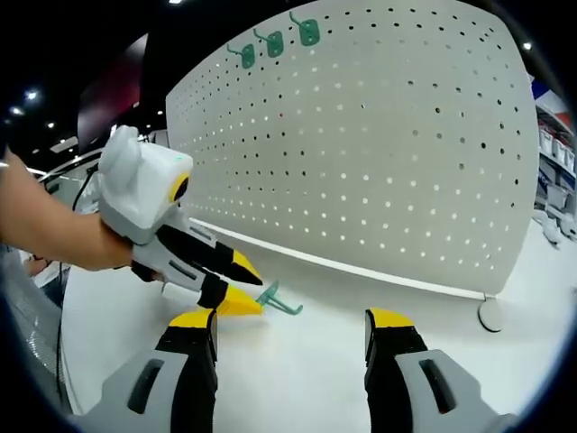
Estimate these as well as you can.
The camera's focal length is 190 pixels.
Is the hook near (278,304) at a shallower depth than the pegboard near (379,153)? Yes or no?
no

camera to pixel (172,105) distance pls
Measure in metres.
0.348 metres

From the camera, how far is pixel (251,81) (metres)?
0.212 metres

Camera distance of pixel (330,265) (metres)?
0.259 metres

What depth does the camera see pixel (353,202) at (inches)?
8.2 inches

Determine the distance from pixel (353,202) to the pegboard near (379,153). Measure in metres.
0.063 metres

